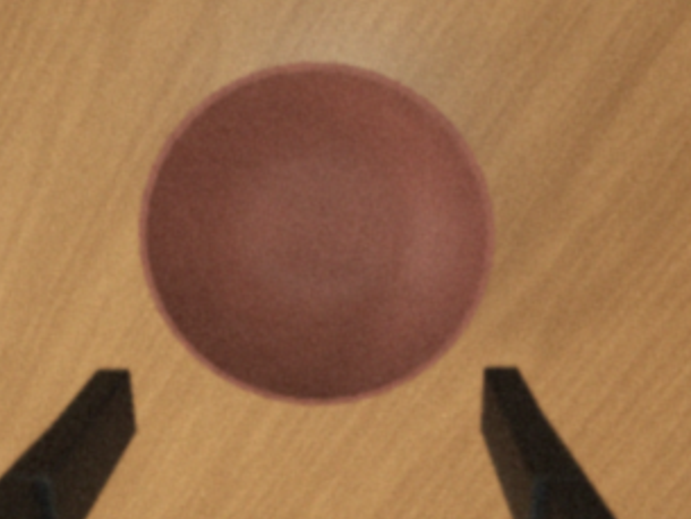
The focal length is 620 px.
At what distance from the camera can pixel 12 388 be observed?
0.31 m

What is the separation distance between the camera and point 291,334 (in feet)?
0.93

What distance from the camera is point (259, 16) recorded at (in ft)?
0.85

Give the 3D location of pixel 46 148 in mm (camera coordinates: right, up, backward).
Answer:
(-135, 50, -274)

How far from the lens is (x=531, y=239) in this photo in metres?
0.29

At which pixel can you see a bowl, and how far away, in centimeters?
[316, 234], 28.3 centimeters

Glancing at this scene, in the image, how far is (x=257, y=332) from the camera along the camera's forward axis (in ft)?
0.92

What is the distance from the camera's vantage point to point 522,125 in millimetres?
273

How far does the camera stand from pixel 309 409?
1.030 ft

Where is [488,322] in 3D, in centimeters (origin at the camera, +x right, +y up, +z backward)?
(6.8, -3.0, -30.1)

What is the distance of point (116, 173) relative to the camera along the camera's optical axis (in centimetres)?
27.8
